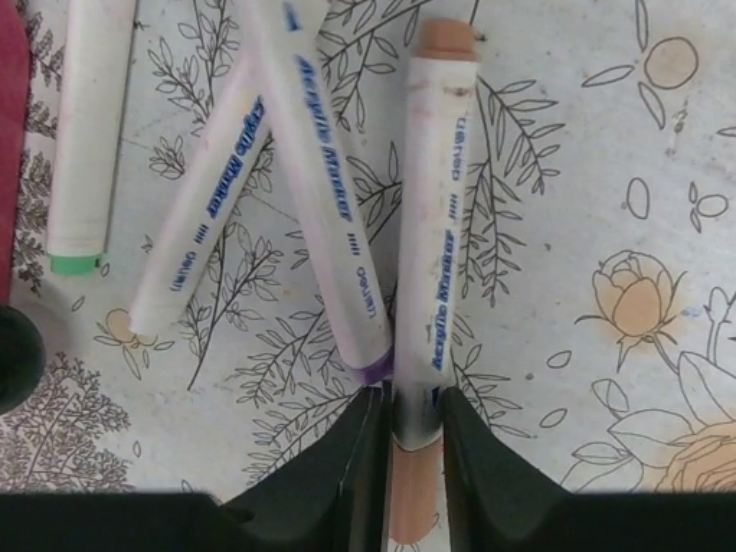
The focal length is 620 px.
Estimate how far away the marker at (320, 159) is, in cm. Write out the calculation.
Physical size ≈ 1.1 cm
Edges: (287, 169), (342, 154)
Size in pixels = √((342 − 287)² + (169 − 154)²) = 57 px
Depth = focal length × physical size ÷ size in pixels = 620 × 1.1 ÷ 57 = 12.0 cm
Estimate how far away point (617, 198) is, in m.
0.125
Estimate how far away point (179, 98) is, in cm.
14.1
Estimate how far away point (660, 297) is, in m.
0.130
